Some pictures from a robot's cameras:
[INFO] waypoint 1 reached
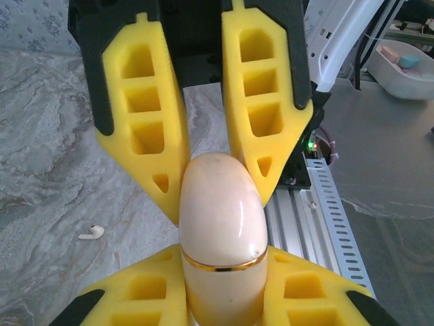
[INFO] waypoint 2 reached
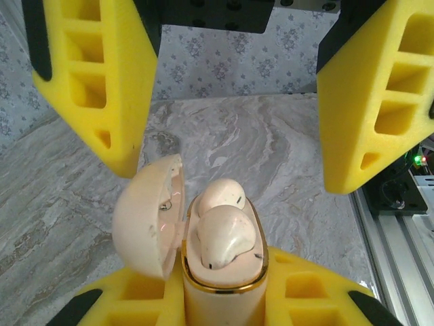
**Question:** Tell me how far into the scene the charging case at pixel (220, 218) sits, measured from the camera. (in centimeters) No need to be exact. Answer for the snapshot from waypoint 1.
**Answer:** approximately 6 cm

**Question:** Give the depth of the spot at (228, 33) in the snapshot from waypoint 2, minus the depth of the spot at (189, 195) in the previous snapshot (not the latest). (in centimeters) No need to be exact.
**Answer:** 56 cm

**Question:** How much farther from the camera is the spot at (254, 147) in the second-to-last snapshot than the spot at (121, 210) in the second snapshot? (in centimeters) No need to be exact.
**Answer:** 2 cm

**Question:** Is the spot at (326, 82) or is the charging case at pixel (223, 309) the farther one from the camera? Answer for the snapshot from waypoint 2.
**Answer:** the spot at (326, 82)

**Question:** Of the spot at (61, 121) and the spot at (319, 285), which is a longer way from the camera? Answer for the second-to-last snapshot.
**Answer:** the spot at (61, 121)

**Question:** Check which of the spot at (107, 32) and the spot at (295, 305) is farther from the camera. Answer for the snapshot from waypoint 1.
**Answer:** the spot at (107, 32)

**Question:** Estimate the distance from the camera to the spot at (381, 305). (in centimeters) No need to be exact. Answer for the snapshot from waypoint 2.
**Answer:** approximately 6 cm

